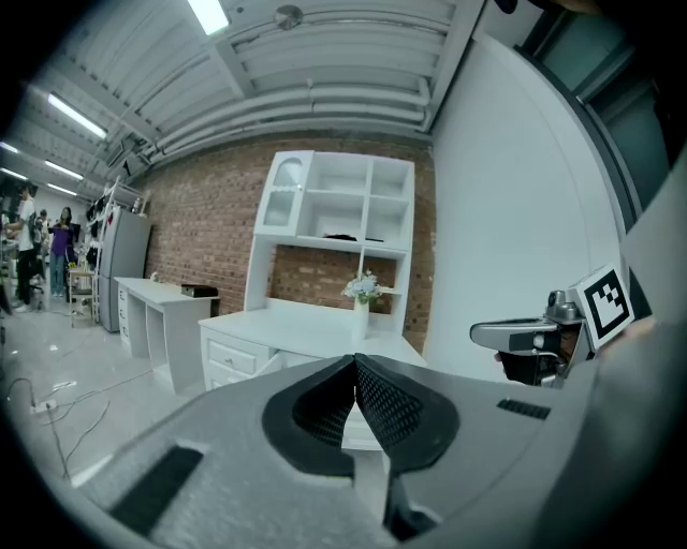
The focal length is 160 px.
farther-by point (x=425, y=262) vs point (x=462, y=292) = 0.355 m
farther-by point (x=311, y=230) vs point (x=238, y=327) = 0.532 m
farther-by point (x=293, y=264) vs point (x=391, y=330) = 0.274 m
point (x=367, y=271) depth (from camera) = 1.174 m
